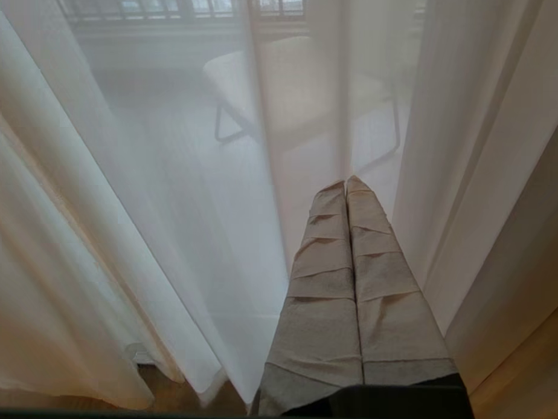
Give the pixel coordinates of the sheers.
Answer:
[166,204]

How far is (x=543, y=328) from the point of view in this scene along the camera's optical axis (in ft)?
1.596

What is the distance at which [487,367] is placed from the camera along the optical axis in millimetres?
626

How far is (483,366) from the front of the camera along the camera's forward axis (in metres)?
0.631

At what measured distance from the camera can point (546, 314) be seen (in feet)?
1.553

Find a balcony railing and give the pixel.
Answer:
(178, 4)

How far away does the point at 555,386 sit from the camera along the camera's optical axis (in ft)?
1.650

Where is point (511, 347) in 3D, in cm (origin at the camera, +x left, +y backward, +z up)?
(-35.1, -55.6, -20.9)

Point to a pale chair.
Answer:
(287, 89)

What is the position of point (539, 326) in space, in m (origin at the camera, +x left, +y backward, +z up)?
(-0.351, -0.492, -0.157)

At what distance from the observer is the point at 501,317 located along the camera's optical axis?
54.1 cm

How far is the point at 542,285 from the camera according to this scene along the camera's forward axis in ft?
1.508

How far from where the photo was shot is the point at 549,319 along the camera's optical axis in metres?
0.473
